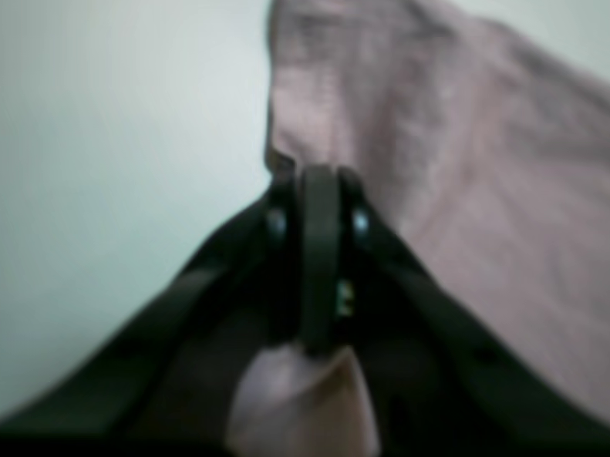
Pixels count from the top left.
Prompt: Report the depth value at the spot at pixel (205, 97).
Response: about 5.0 in

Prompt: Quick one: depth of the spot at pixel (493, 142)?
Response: about 5.2 in

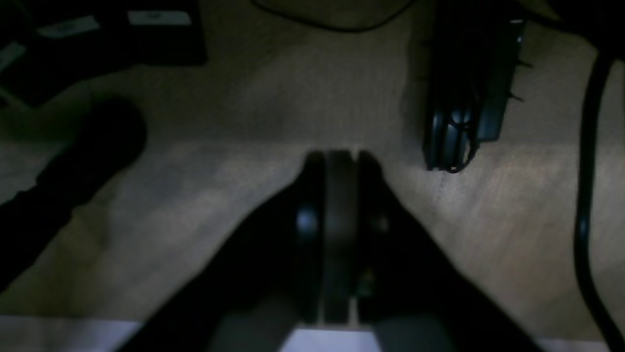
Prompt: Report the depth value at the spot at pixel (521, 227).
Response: about 29.7 in

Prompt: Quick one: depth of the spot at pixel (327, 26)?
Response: about 23.1 in

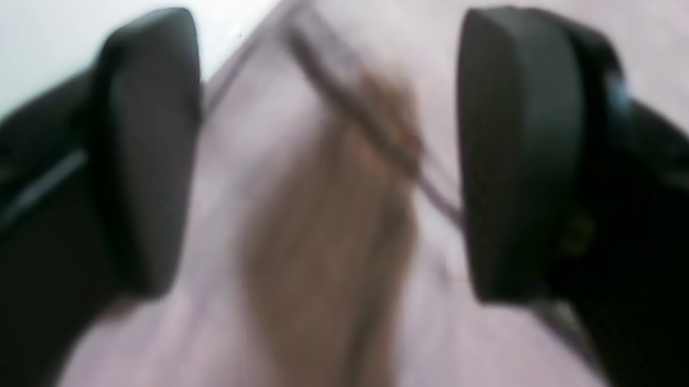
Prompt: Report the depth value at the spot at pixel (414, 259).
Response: about 5.9 in

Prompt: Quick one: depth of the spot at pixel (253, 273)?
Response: about 5.4 in

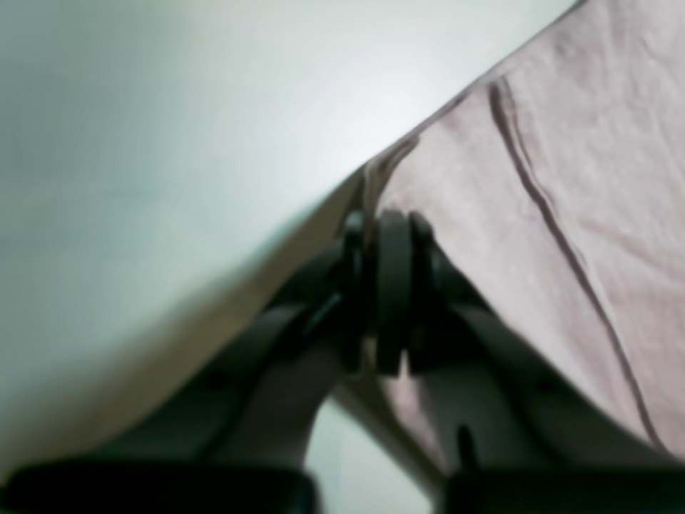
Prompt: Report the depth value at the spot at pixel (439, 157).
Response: about 6.9 in

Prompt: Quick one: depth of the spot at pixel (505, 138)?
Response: about 7.4 in

